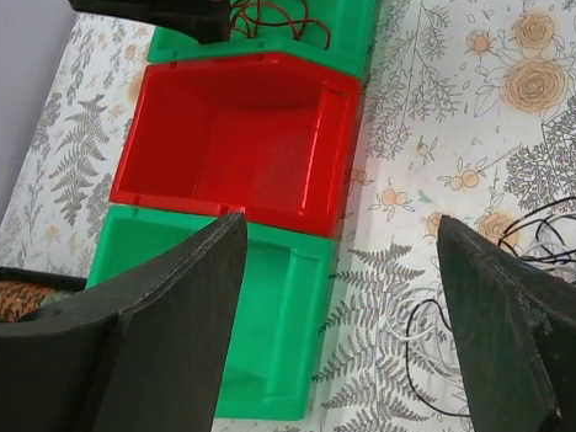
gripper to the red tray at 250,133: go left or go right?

left

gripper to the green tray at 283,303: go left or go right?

left

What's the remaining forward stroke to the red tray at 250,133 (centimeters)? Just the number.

22.1

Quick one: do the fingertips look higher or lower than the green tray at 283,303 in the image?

higher

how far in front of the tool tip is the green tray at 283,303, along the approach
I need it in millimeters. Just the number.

56

